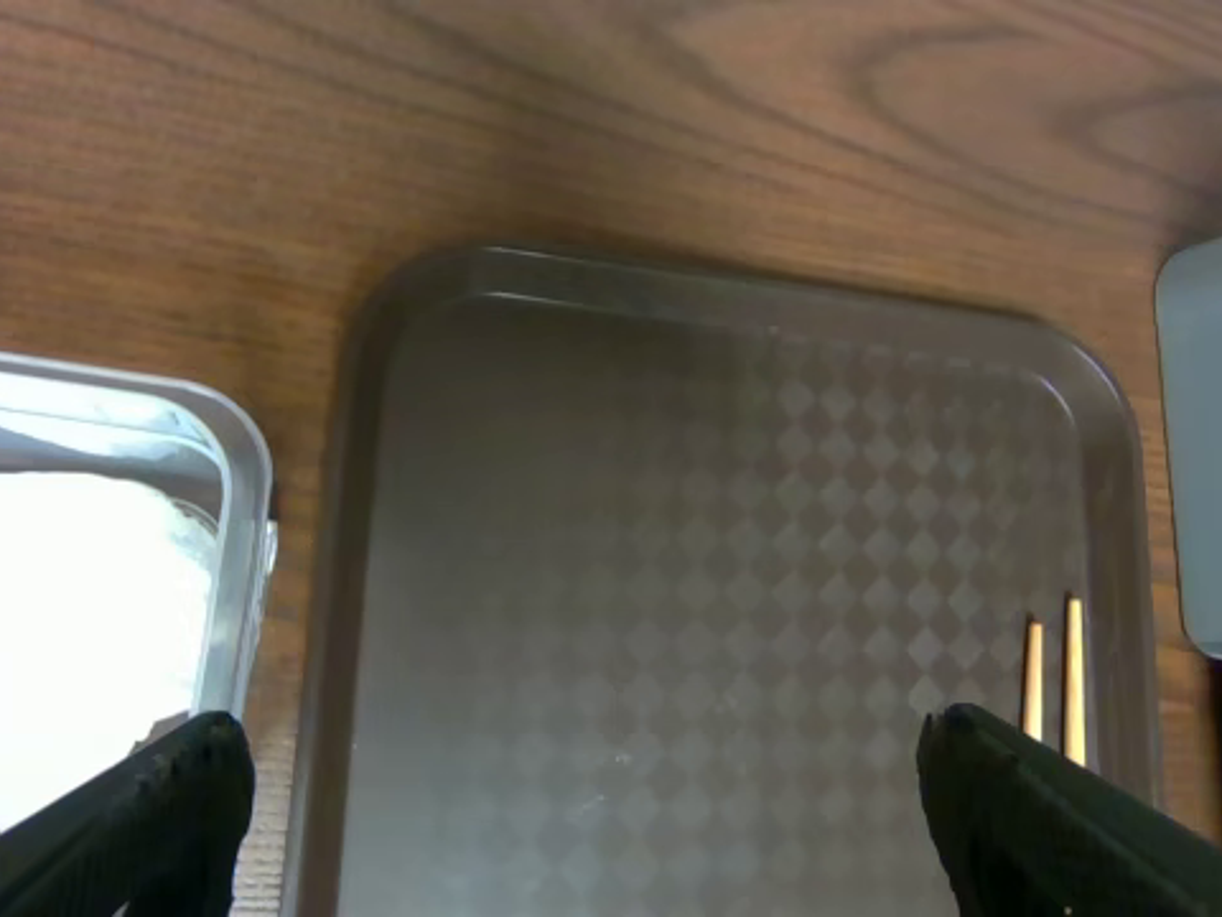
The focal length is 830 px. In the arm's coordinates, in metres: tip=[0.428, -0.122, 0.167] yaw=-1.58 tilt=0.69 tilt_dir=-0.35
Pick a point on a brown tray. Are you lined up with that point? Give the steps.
Brown tray: pixel (721, 497)
Spot straight below the gripper: (439, 663)
Error right in the picture ≈ 0.094 m
Error up in the picture ≈ 0.056 m
Picture right, in the arm's axes = (cos(yaw), sin(yaw)) = (cos(-1.58), sin(-1.58)) = (-0.009, -1.000)
Picture up, in the arm's axes = (-sin(yaw), cos(yaw)) = (1.000, -0.009)
Move = error right * picture right + error up * picture up = 0.094 * (-0.009, -1.000) + 0.056 * (1.000, -0.009) = (0.055, -0.095) m
Target = tip + move = (0.428, -0.122) + (0.055, -0.095) = (0.483, -0.217) m
Length of the move = sqrt(0.055^2 + (-0.095)^2) = 0.110 m
Lined up (within 0.02 m)? 0.110 >= 0.02, so no
